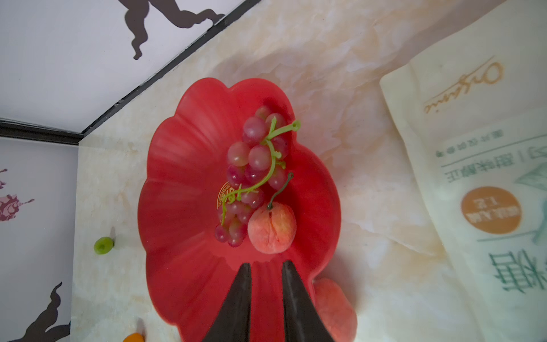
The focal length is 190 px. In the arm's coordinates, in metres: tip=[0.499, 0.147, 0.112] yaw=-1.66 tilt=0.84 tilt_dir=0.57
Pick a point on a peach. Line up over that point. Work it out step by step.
Peach: at (272, 228)
Where the gripper would land: (308, 246)
Error right in the image: about -0.026 m
Error up in the image: about 0.011 m
Image right, in the arm's axes = (cos(yaw), sin(yaw)) = (cos(-1.66), sin(-1.66)) = (-0.089, -0.996)
Image up, in the arm's axes = (-sin(yaw), cos(yaw)) = (0.996, -0.089)
Move = error right * image right + error up * image up = -0.026 * (-0.089, -0.996) + 0.011 * (0.996, -0.089) = (0.013, 0.025) m
Goal = tip + move = (0.499, 0.147) + (0.013, 0.025) = (0.512, 0.172) m
Length of the move = sqrt(0.013^2 + 0.025^2) = 0.028 m
Lined up to begin with (within 0.02 m)? 0.028 >= 0.02, so no
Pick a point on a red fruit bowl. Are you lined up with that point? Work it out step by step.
Red fruit bowl: at (166, 207)
Where the gripper would land: (308, 246)
Error right in the image: about -0.208 m
Error up in the image: about 0.021 m
Image right, in the arm's axes = (cos(yaw), sin(yaw)) = (cos(-1.66), sin(-1.66)) = (-0.089, -0.996)
Image up, in the arm's axes = (-sin(yaw), cos(yaw)) = (0.996, -0.089)
Move = error right * image right + error up * image up = -0.208 * (-0.089, -0.996) + 0.021 * (0.996, -0.089) = (0.039, 0.205) m
Goal = tip + move = (0.499, 0.147) + (0.039, 0.205) = (0.538, 0.352) m
Length of the move = sqrt(0.039^2 + 0.205^2) = 0.209 m
Lined up (within 0.02 m)? 0.209 >= 0.02, so no
